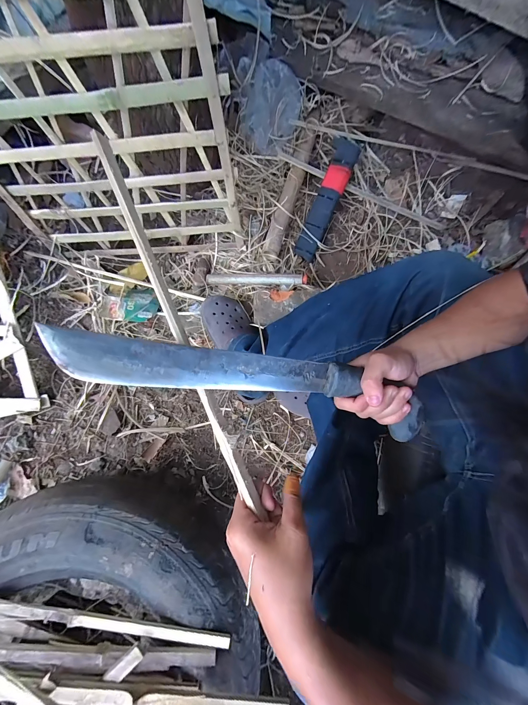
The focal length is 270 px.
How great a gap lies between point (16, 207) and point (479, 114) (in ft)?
3.81

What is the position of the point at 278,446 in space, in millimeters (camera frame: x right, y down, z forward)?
(34, 225, 647)

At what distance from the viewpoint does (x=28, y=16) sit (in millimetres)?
388

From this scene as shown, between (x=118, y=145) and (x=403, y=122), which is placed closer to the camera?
(x=118, y=145)

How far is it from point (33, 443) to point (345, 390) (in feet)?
2.53

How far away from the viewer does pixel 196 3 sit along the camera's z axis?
1.225ft

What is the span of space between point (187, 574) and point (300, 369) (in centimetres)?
37.8

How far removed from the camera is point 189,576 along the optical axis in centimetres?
41.2

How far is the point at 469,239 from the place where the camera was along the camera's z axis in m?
0.75

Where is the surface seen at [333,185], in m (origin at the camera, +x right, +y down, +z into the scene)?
(0.188, -0.448, 0.727)

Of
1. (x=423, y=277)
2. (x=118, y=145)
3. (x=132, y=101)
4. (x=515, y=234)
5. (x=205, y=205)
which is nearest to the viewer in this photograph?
(x=423, y=277)

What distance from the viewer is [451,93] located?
713 millimetres

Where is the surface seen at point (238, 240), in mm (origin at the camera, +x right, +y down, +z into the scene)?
(-69, -298, 718)

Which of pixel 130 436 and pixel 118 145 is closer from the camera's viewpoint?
pixel 118 145

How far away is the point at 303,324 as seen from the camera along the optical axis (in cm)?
53.3

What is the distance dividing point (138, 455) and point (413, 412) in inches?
23.54

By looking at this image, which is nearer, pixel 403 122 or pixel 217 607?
pixel 217 607

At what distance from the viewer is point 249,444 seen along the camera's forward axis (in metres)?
0.65

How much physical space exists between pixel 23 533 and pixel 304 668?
0.47m

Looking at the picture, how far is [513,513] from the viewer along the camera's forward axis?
27.4 cm

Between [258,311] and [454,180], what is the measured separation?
0.68 metres

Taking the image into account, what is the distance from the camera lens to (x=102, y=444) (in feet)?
2.14

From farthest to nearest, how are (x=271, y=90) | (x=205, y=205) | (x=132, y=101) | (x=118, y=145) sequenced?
1. (x=271, y=90)
2. (x=205, y=205)
3. (x=118, y=145)
4. (x=132, y=101)
